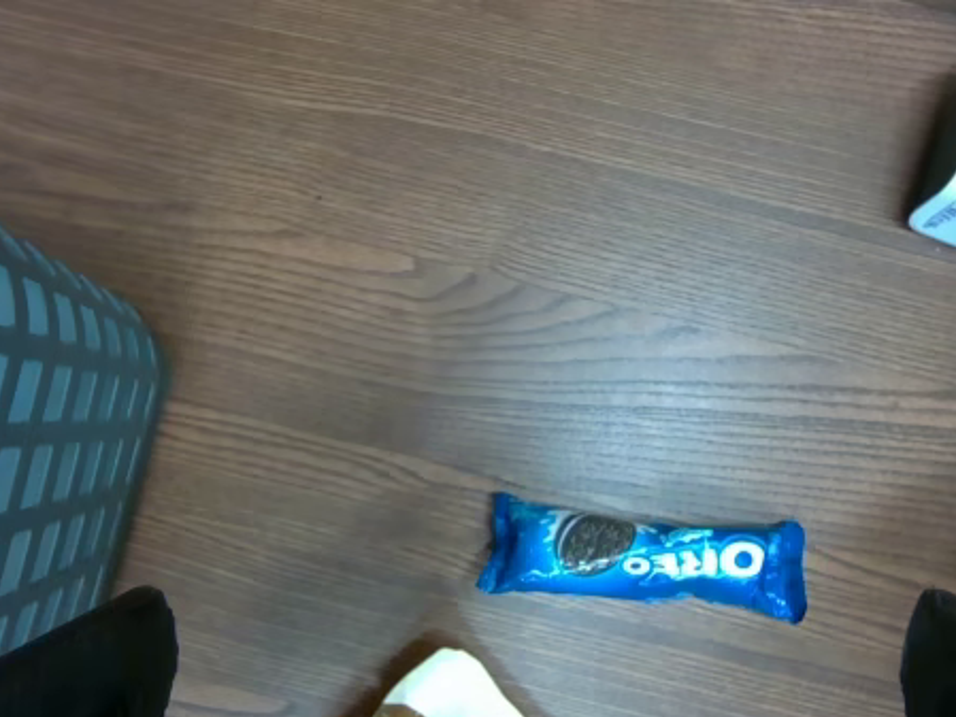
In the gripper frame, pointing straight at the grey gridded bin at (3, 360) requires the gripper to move down.
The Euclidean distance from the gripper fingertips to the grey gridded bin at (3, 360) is 0.236 metres.
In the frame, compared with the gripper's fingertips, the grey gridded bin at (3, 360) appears higher.
